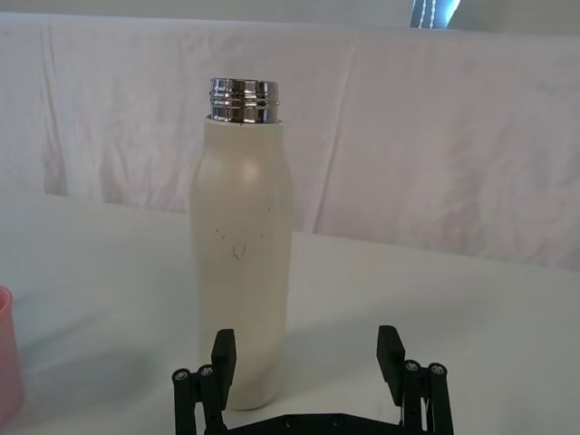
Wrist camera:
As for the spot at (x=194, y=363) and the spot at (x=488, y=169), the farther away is the spot at (x=488, y=169).
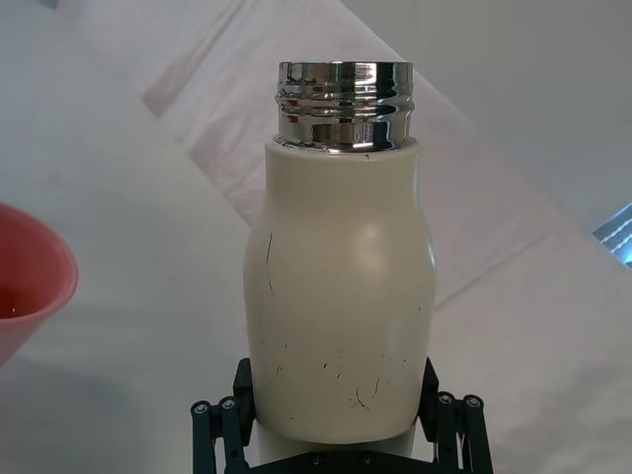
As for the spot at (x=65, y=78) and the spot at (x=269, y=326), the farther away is the spot at (x=65, y=78).
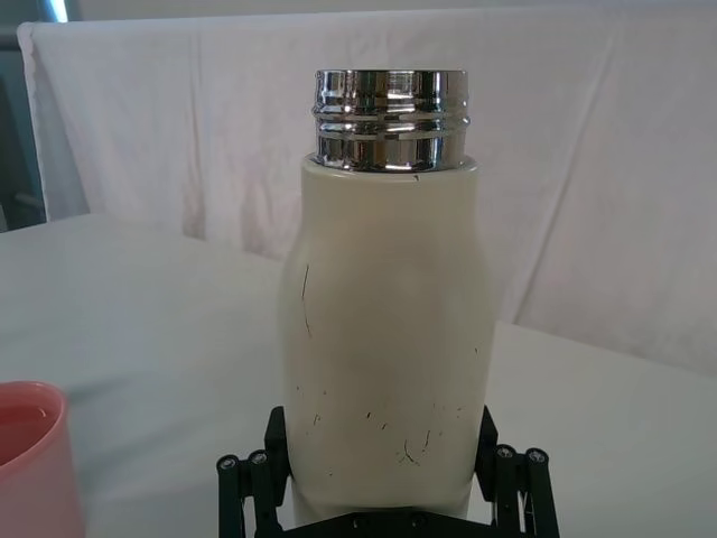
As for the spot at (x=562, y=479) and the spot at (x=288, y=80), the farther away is the spot at (x=288, y=80).
